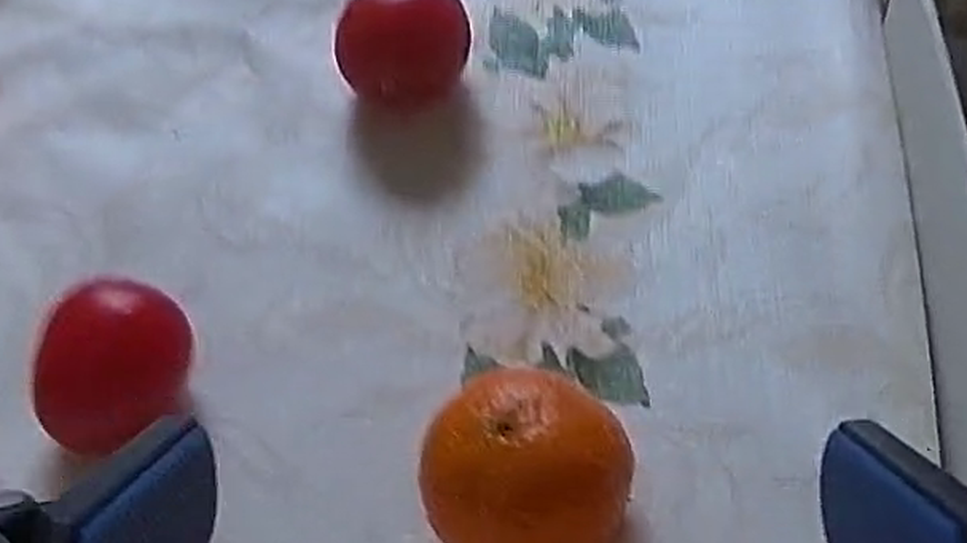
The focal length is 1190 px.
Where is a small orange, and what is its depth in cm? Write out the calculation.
Position in the image: (526, 470)
Endpoints: (419, 461), (632, 490)
Size in the image = sqrt((632 - 419)^2 + (490 - 461)^2) = 215 px
Real size: about 3.5 cm
Distance = focal length * real size / size in the image = 1190 * 3.5 / 215 = 19.4 cm
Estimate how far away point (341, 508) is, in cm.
20.4
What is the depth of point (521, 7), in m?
0.289
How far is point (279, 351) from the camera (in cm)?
22.6
